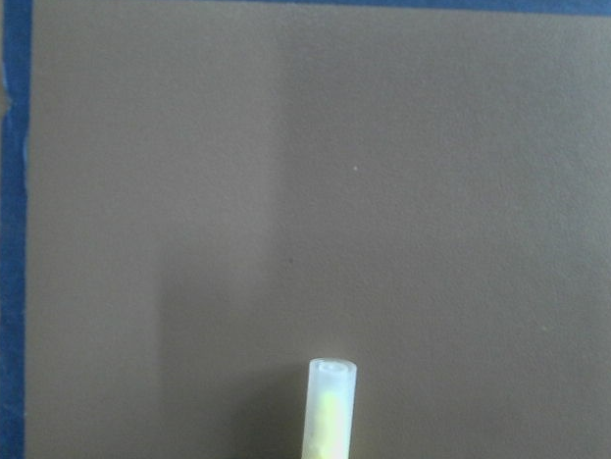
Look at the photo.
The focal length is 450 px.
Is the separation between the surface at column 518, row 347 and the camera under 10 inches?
yes
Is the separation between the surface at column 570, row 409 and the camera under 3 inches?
no
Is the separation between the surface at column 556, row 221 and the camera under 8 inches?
yes
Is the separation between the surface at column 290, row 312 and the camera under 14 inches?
yes
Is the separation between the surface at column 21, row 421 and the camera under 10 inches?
yes
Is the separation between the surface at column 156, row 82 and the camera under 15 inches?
yes
